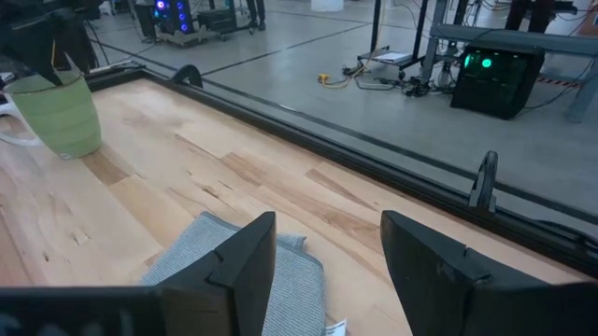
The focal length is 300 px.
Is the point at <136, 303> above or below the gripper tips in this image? below
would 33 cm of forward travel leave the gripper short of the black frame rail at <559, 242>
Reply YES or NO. NO
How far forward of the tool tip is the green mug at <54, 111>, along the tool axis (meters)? 0.294
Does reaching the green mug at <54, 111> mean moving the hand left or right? left
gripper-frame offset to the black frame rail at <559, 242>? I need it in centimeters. 22.2 to the right, 10.1 down and 13.5 forward
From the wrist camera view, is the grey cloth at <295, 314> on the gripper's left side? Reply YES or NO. YES
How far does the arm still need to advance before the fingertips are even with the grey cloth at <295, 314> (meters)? 0.078
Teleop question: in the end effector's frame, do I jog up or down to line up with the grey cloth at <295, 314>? down
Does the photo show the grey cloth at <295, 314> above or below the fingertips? below
